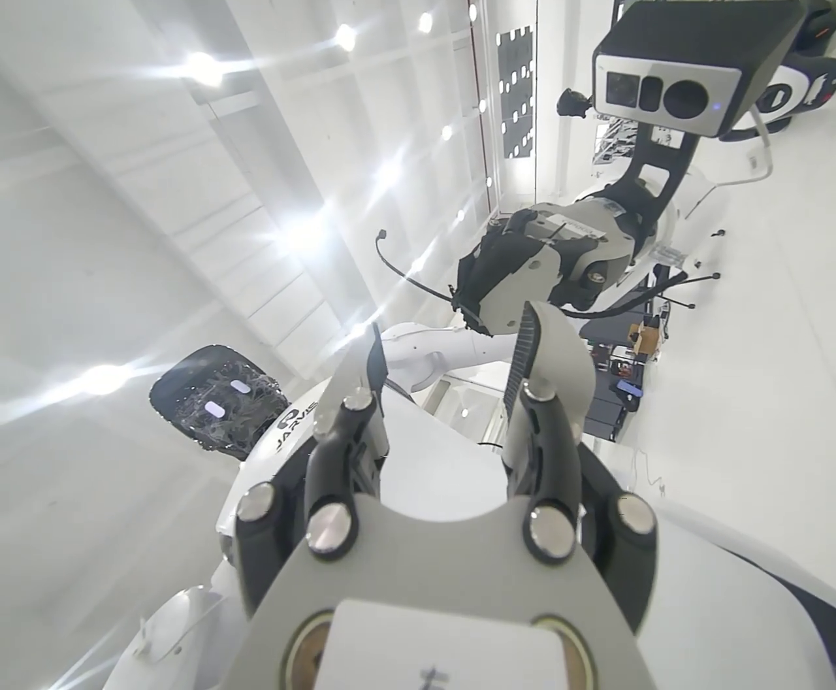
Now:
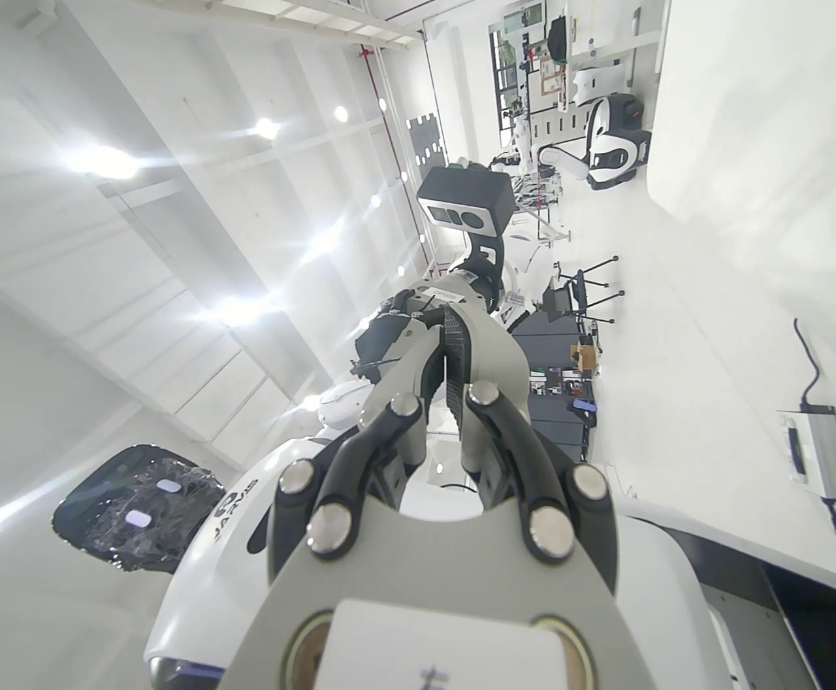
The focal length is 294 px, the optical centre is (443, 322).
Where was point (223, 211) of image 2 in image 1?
[297, 128]
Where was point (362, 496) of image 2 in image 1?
on the gripper
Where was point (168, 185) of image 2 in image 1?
[251, 96]
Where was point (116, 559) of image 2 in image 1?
[197, 438]
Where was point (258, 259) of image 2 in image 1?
[326, 184]
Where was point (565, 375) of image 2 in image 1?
[616, 354]
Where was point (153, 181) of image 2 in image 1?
[237, 90]
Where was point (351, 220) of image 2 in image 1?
[419, 152]
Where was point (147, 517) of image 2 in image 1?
[222, 410]
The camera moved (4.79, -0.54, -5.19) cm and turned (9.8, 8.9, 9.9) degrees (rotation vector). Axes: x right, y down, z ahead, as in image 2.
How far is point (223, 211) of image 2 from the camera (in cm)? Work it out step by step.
Same point in image 1: (297, 128)
Lens distortion: small
With the camera's turn undone = (297, 128) rotated by (-9.8, -8.9, -9.9) degrees = (223, 209)
Shift in y = 209 - 211 = -2 px, too small to triangulate
Depth by eye: about 390.6 cm
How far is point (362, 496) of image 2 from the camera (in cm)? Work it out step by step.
Same point in image 1: it moves with the camera, so can't triangulate
Depth by eye: about 6.5 cm
